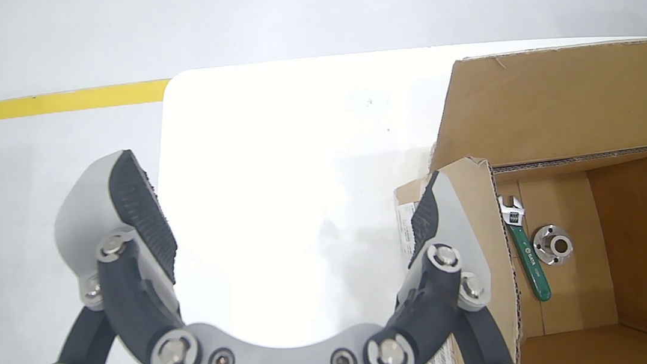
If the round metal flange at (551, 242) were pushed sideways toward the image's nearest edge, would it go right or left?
right
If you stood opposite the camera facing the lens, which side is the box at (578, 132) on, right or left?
left
